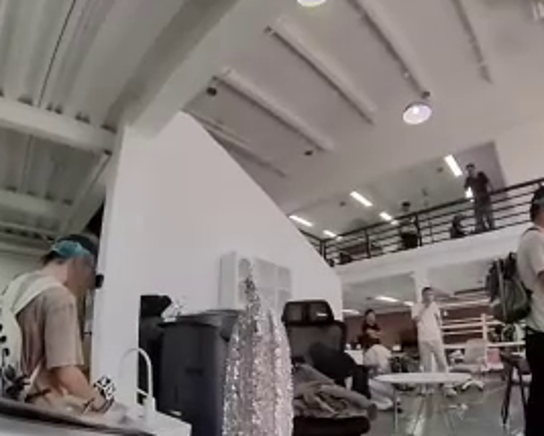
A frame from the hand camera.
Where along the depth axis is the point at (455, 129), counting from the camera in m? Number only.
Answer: 6.2
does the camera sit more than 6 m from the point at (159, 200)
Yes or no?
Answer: no
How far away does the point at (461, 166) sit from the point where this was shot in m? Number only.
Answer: 6.3
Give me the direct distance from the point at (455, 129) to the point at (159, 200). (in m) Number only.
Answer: 6.2
